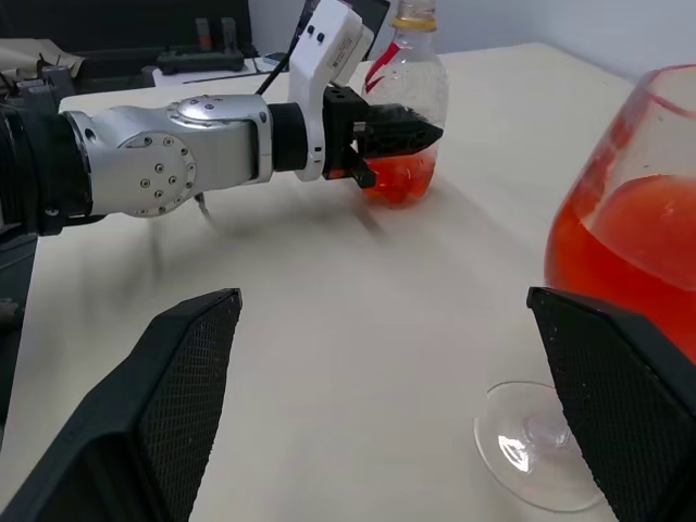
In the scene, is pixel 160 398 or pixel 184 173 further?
pixel 184 173

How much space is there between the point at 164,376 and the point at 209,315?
1.9cm

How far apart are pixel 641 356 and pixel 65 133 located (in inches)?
11.16

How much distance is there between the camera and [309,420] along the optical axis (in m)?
0.238

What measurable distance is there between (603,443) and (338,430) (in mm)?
178

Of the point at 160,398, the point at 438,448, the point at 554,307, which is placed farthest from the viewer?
the point at 438,448

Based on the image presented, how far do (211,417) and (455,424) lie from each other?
0.189 metres

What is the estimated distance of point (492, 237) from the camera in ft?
1.184

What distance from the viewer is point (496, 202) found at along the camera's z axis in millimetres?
398

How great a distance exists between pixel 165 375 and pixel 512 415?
0.226m

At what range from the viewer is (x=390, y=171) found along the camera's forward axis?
36.0cm

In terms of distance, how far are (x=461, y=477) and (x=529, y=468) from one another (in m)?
0.035

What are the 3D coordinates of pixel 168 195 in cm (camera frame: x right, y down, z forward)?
(-11.3, -4.3, 27.9)

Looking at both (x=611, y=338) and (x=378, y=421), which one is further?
(x=378, y=421)

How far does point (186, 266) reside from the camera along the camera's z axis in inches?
12.77

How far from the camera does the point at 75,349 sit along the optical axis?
0.894ft

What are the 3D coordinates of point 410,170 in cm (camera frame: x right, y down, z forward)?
(5.8, -7.6, 36.1)

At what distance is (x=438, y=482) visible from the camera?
0.706ft

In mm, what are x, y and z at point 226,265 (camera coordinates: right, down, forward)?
(-87, 4, 328)

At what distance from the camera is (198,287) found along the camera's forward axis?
0.311 meters

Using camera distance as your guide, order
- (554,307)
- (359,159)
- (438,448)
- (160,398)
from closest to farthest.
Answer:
(160,398) < (554,307) < (438,448) < (359,159)

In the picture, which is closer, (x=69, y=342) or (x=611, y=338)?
(x=611, y=338)

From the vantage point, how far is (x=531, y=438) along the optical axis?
9.02 inches
